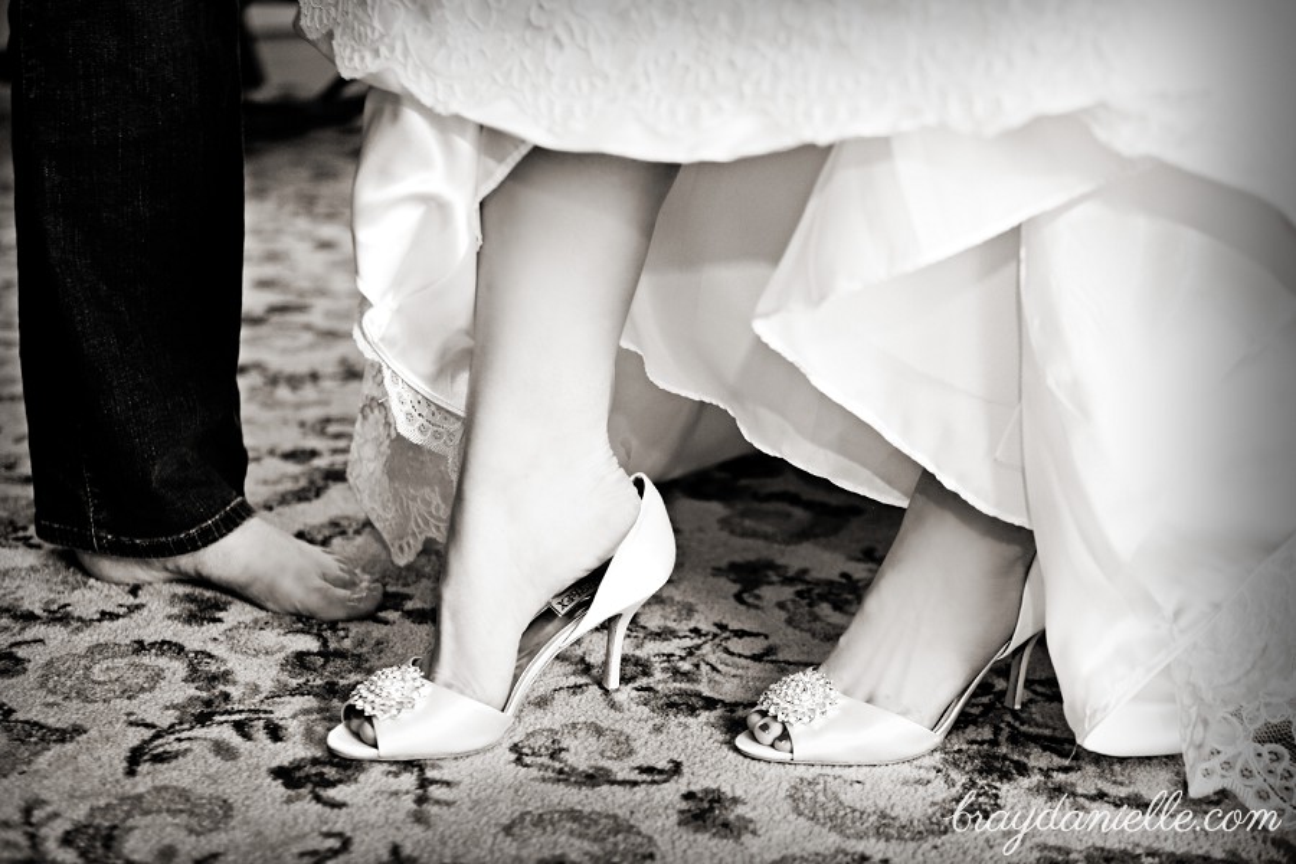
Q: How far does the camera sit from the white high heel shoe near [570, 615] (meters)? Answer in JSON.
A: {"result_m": 1.219}
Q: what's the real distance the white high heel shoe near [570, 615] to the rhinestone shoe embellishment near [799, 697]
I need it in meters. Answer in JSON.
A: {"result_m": 0.147}
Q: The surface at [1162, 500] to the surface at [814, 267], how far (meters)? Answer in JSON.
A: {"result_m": 0.235}
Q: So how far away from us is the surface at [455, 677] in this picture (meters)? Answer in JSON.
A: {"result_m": 1.167}
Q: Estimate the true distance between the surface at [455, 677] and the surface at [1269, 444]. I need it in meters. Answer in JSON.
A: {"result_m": 0.476}
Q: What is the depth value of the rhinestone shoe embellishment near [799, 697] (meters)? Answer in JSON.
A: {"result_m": 1.172}
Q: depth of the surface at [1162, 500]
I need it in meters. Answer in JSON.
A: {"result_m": 1.137}
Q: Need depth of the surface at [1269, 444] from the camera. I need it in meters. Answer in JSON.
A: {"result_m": 1.148}
